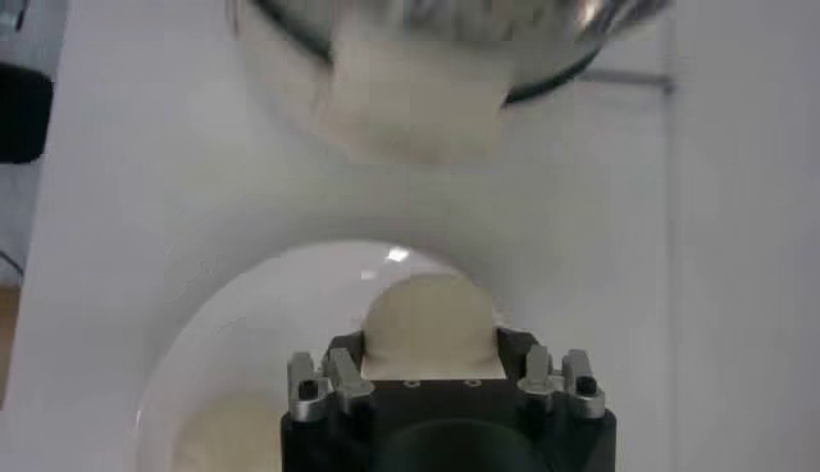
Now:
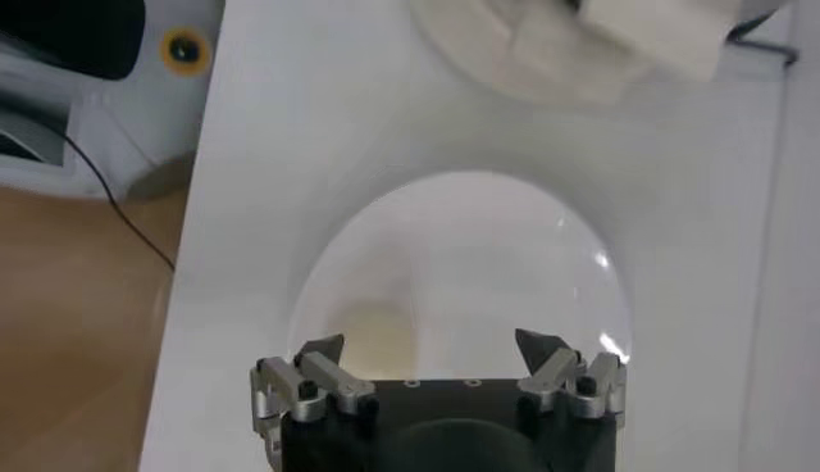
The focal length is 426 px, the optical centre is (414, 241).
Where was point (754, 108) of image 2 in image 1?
[636, 141]
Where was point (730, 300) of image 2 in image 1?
[638, 336]
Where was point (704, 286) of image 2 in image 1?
[607, 326]
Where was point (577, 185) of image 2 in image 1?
[457, 241]
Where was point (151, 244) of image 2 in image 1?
hidden
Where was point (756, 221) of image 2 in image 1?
[655, 252]
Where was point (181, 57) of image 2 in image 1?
hidden
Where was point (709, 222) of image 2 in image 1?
[605, 260]
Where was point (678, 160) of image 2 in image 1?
[564, 203]
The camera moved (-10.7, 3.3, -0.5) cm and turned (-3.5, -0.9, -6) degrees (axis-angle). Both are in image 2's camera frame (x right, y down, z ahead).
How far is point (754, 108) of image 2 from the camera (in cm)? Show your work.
Match in image 1: (636, 141)
Lens distortion: small
Corrected for the turn = (636, 141) rotated by (3.5, 0.9, 6) degrees = (659, 137)
Shift in x = 659 - 754 = -95 px
Pixels from centre = 659 - 414 = 245 px
Depth = (focal length · move right - pixels from centre · move ahead) / shift = (426 · (-10.7) - 245 · (-0.5)) / (-95) = (-4558.2 - (-122.5)) / (-95) = -4435.7 / (-95) = 46.7 cm
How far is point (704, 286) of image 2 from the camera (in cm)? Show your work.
Match in image 1: (607, 326)
Lens distortion: small
Corrected for the turn = (607, 326) rotated by (3.5, 0.9, 6) degrees = (604, 320)
Shift in x = 604 - 704 = -100 px
Pixels from centre = 604 - 414 = 190 px
Depth = (focal length · move right - pixels from centre · move ahead) / shift = (426 · (-10.7) - 190 · (-0.5)) / (-100) = (-4558.2 - (-95)) / (-100) = -4463.2 / (-100) = 44.6 cm
